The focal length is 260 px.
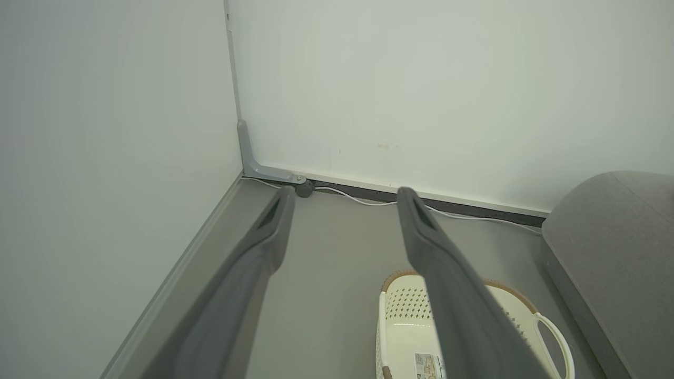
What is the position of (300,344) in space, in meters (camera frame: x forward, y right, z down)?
(0.465, -0.066, 0.298)

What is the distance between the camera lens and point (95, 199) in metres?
0.304

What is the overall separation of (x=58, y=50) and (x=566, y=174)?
1021 mm

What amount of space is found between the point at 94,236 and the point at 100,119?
0.145m

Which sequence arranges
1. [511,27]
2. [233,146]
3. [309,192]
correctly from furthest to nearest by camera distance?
[309,192]
[233,146]
[511,27]

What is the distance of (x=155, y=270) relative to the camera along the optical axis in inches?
16.99

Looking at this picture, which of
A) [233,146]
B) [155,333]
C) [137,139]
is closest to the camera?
[137,139]

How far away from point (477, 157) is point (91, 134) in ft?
2.568

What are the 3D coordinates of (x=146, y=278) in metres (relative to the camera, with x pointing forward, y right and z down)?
(0.412, -0.313, 0.159)

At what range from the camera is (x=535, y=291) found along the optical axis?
595 millimetres

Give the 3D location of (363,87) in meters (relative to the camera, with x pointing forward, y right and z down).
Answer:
(0.616, 0.066, -0.229)

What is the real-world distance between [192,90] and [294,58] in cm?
24.0

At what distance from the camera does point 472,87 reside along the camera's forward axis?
58.7 cm

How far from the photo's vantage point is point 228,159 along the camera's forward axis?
64.5 centimetres

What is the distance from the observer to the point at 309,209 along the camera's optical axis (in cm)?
73.7

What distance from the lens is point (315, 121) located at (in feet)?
2.235

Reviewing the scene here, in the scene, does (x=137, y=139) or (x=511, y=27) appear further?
(x=511, y=27)

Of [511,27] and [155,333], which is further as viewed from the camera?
[511,27]

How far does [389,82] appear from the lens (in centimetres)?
60.2

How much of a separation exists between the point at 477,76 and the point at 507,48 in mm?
76

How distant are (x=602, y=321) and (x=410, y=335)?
1.142ft

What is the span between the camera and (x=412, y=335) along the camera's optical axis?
49.1 cm

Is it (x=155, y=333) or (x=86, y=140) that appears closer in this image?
(x=86, y=140)
